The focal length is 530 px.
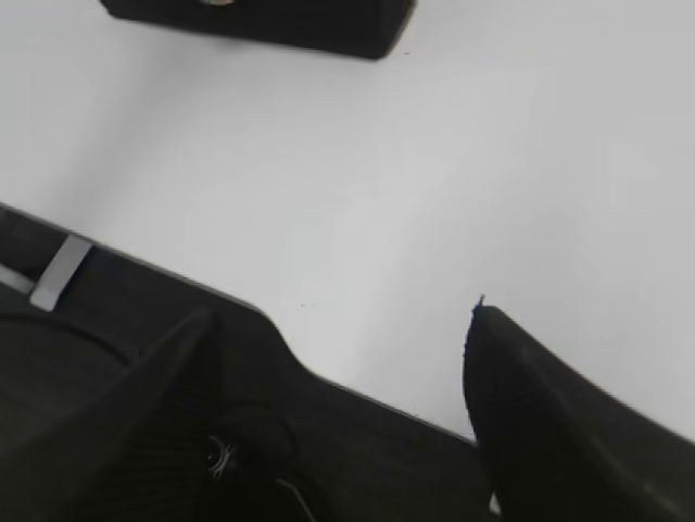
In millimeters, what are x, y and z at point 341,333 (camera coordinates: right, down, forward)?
(-5, 57, 328)

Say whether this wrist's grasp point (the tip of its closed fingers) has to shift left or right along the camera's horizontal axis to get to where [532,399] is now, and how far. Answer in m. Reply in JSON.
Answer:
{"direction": "right", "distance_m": 0.030}

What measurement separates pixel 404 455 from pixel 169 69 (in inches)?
34.90

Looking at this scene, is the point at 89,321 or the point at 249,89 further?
the point at 89,321

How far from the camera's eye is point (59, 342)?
131.8 cm

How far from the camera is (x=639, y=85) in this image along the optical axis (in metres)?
0.366

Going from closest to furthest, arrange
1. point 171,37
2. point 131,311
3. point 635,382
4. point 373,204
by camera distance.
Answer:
point 635,382, point 373,204, point 171,37, point 131,311

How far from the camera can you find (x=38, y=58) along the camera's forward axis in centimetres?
44.0

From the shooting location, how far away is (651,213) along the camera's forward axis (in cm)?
33.2

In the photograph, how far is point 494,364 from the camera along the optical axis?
0.334 ft

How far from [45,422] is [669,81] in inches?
54.39

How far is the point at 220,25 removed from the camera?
0.423m

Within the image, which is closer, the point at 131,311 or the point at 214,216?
the point at 214,216

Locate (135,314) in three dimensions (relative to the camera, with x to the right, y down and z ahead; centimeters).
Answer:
(-52.5, 18.0, 131.0)

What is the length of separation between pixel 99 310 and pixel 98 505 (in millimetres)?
1401

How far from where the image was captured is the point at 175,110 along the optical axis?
40.7 cm

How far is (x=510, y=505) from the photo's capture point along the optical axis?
0.097 m

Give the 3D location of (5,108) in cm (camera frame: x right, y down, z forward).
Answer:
(-27.2, -10.5, 42.5)

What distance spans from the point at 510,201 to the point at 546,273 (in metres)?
0.052

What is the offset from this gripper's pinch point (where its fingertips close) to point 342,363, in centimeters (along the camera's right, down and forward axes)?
(-0.3, 4.8, 20.0)

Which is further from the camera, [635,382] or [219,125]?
[219,125]

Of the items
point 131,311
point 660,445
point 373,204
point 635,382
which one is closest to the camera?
point 660,445

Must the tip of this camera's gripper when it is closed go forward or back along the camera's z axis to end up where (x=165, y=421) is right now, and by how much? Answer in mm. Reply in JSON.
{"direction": "back", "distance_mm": 33}

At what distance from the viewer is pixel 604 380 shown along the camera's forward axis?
0.299 metres

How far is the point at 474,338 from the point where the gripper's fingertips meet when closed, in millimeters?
29

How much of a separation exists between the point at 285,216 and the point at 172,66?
0.542ft

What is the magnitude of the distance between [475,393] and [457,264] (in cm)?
22.5
